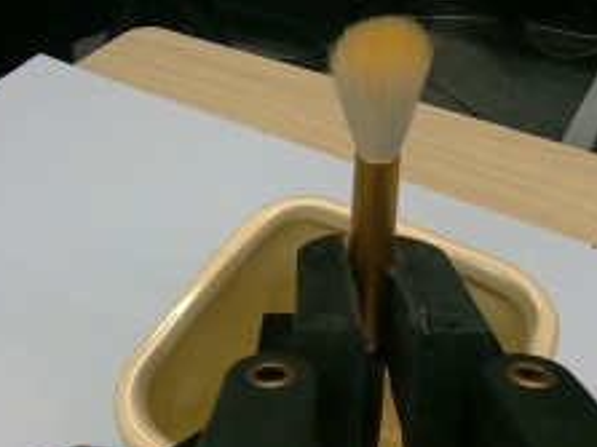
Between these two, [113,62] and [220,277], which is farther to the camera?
[113,62]

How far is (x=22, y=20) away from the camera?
1.258m

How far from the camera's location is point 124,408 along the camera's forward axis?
0.120 metres

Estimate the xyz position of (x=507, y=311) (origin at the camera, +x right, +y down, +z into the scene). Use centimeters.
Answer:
(5.1, 2.2, 14.0)

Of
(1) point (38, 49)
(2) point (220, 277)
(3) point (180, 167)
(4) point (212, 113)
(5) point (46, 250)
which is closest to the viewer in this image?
(2) point (220, 277)

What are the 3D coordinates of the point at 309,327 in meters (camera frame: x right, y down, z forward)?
(0.001, 0.014, 0.075)

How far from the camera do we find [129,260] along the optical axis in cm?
29.8

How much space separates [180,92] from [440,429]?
0.399 meters

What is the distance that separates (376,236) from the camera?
0.311 ft

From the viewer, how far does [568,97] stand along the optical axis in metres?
1.489

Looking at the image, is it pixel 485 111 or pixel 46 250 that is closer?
pixel 46 250

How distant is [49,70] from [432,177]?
286 millimetres

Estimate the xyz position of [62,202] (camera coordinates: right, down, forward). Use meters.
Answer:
(-0.132, -0.012, 0.332)

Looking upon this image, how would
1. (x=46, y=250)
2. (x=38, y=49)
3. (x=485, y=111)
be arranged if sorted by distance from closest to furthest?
1. (x=46, y=250)
2. (x=38, y=49)
3. (x=485, y=111)

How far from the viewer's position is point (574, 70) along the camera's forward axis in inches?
62.14

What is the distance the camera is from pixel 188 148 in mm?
361

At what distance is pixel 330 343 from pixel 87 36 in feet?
5.492

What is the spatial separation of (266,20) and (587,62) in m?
0.896

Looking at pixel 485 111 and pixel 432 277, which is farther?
pixel 485 111

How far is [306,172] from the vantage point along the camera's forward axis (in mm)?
339

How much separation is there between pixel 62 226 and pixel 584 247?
0.895ft

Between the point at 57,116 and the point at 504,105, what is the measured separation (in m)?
1.308

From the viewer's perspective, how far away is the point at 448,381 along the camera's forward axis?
0.074 m
